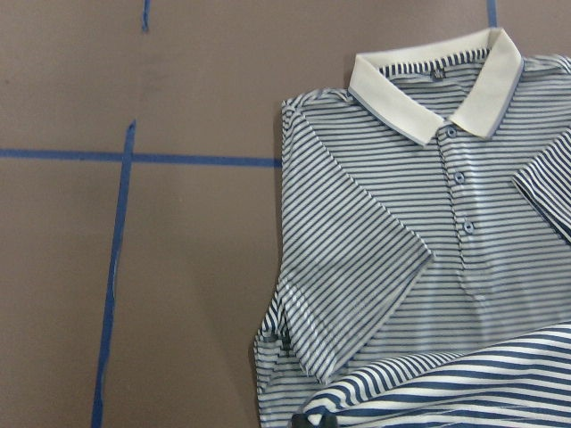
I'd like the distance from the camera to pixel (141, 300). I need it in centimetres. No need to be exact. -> 41 cm
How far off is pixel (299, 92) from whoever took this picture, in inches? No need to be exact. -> 18 in
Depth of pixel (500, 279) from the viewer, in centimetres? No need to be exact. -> 41 cm
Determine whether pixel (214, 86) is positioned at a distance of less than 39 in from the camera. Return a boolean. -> True
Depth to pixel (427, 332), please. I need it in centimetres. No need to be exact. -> 40 cm
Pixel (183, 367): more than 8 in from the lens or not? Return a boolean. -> True
